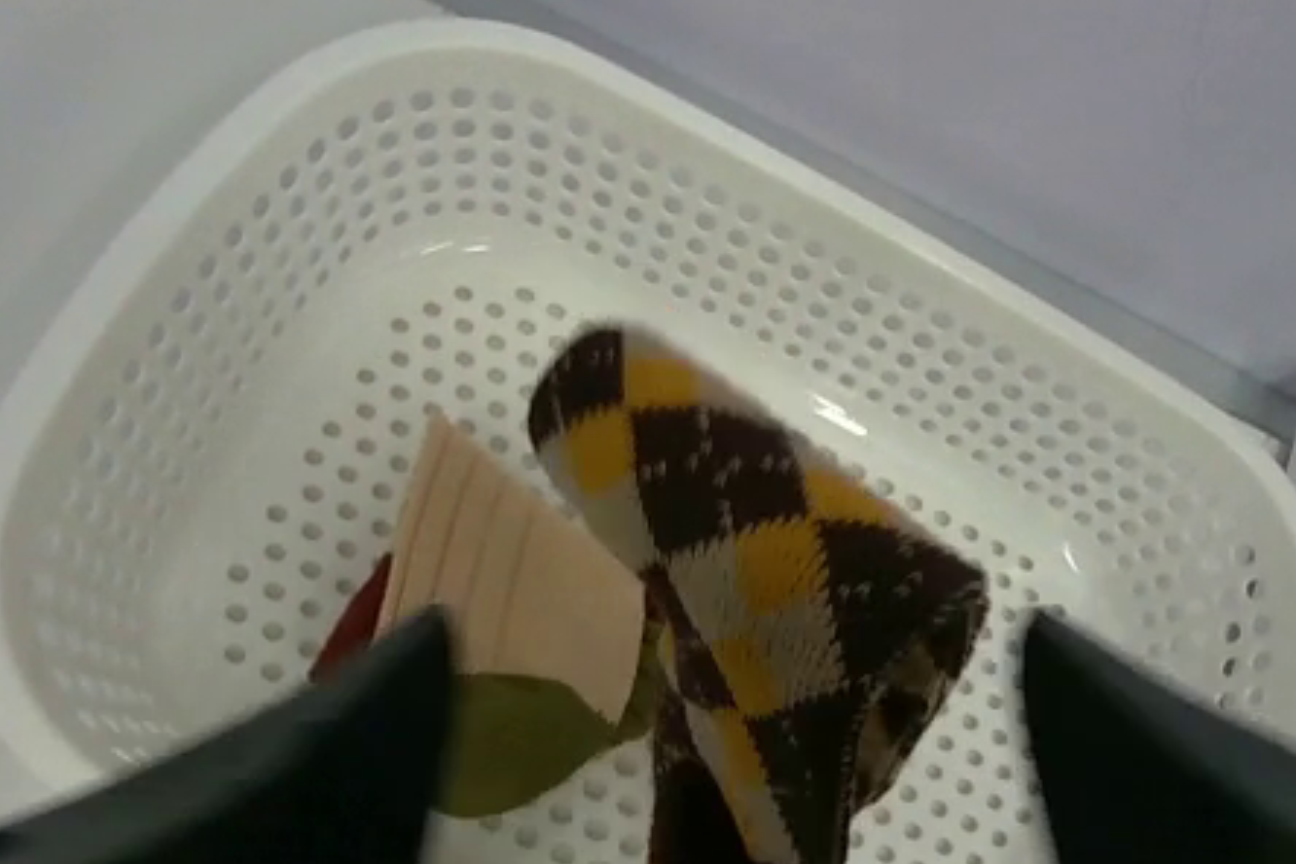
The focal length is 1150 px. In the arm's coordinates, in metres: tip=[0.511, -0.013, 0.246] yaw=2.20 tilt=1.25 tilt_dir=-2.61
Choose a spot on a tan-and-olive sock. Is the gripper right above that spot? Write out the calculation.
Tan-and-olive sock: at (503, 602)
Where the gripper would land: (548, 804)
Offset right in the image ≈ -0.017 m
Offset up in the image ≈ 0.055 m
Image right, in the arm's axes = (cos(yaw), sin(yaw)) = (cos(2.20), sin(2.20)) = (-0.589, 0.808)
Image up, in the arm's axes = (-sin(yaw), cos(yaw)) = (-0.808, -0.589)
Move = offset right × image right + offset up × image up = -0.017 × (-0.589, 0.808) + 0.055 × (-0.808, -0.589) = (-0.034, -0.046) m
Goal = tip + move = (0.511, -0.013) + (-0.034, -0.046) = (0.477, -0.059) m
Length of the move = √((-0.034)² + (-0.046)²) = 0.057 m
Lined up (within 0.02 m)? 0.057 ≥ 0.02, so no
